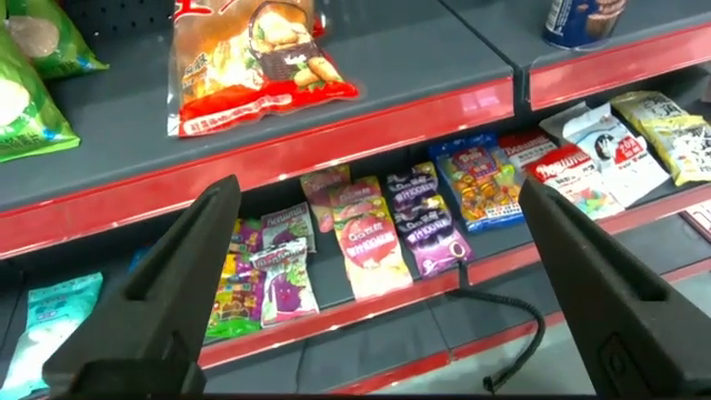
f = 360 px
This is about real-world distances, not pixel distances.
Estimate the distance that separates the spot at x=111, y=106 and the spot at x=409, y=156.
It's about 0.575 m.
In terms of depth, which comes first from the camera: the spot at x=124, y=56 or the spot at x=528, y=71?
That would be the spot at x=528, y=71.
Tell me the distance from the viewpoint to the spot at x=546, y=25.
It's about 0.389 m away.
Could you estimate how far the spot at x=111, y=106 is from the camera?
It's roughly 0.413 m from the lens.
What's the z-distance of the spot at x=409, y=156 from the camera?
The depth is 0.828 m.
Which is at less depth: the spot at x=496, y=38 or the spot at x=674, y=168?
the spot at x=496, y=38
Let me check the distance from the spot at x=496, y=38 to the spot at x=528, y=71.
Best guess: 0.066 m.
